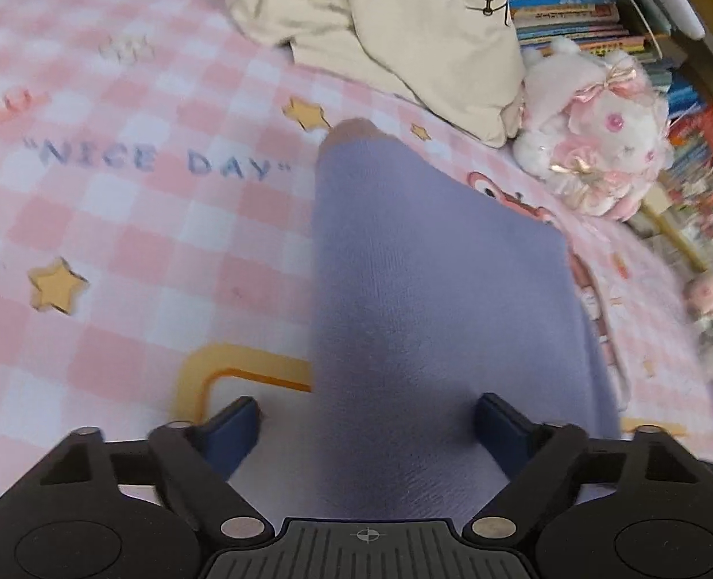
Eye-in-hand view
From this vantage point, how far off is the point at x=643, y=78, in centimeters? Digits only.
32.0
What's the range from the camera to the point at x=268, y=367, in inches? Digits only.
7.1
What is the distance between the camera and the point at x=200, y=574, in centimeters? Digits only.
4.9
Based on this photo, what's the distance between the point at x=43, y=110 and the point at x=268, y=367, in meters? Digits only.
0.194
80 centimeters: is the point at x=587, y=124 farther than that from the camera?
no
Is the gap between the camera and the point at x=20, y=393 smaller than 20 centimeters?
yes
